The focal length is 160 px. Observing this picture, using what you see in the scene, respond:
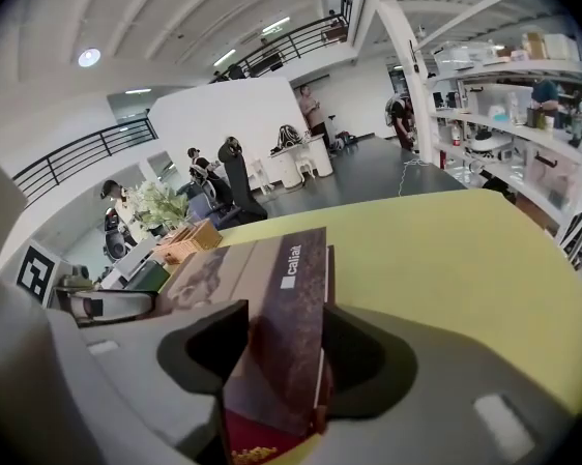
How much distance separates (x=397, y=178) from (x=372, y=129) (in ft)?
11.330

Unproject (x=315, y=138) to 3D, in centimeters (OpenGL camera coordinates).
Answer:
(44.1, 165.0, -246.9)

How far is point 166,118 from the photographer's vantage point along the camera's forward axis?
8.851 feet

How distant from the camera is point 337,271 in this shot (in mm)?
267

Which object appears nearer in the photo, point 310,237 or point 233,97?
point 310,237

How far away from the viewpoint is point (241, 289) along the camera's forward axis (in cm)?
12.0

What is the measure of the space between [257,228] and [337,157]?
3.709 m

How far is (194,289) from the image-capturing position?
0.136 meters

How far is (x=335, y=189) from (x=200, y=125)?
325.8cm

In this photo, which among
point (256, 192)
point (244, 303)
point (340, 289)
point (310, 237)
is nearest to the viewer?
point (244, 303)

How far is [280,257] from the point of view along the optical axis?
0.129 meters

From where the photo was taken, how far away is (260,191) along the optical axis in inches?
141.57

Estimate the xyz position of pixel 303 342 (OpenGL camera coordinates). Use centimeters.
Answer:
(0.8, -6.7, -8.5)

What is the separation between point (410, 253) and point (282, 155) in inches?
115.49

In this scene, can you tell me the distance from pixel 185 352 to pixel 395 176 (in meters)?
2.489

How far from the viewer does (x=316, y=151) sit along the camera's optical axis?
102.63 inches

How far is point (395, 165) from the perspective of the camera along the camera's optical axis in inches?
83.88

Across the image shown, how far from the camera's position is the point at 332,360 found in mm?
75

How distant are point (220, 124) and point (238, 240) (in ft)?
11.418

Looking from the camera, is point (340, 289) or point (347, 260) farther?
point (347, 260)

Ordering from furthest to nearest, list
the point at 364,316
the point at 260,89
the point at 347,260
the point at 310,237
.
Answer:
the point at 260,89 → the point at 347,260 → the point at 310,237 → the point at 364,316

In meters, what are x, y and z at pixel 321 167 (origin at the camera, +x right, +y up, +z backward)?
(0.582, 1.222, -2.773)

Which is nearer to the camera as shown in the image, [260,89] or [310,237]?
[310,237]
